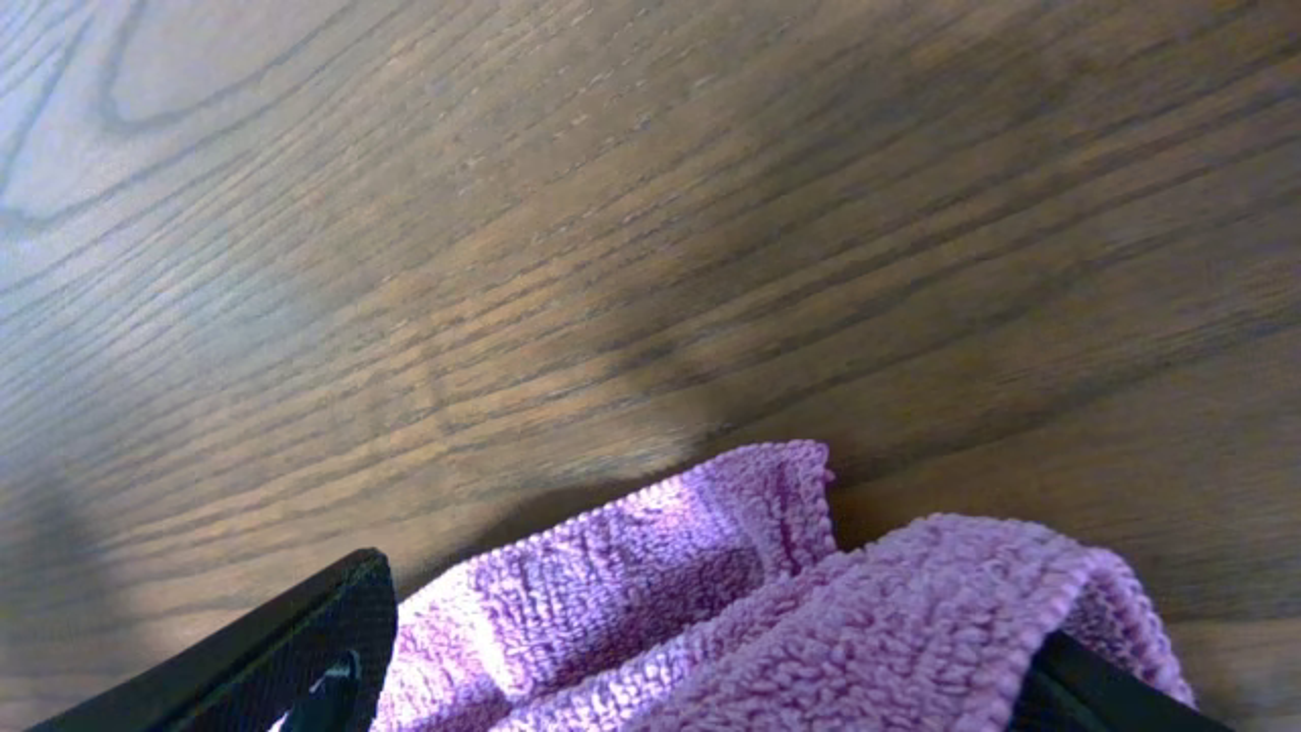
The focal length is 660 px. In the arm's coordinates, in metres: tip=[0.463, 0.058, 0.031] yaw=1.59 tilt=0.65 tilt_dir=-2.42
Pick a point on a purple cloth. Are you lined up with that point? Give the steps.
Purple cloth: at (679, 613)
Where the gripper would land if lowered vertically: (723, 556)
Error right in the picture ≈ -0.009 m
Error up in the picture ≈ -0.012 m
Picture right, in the arm's axes = (cos(yaw), sin(yaw)) = (cos(1.59), sin(1.59)) = (-0.019, 1.000)
Picture up, in the arm's axes = (-sin(yaw), cos(yaw)) = (-1.000, -0.019)
Move = error right × picture right + error up × picture up = -0.009 × (-0.019, 1.000) + (-0.012) × (-1.000, -0.019) = (0.012, -0.009) m
Target = tip + move = (0.463, 0.058) + (0.012, -0.009) = (0.475, 0.049) m
Length of the move = √(0.012² + (-0.009)²) = 0.015 m
Lined up (within 0.02 m)? 0.015 < 0.02, so yes
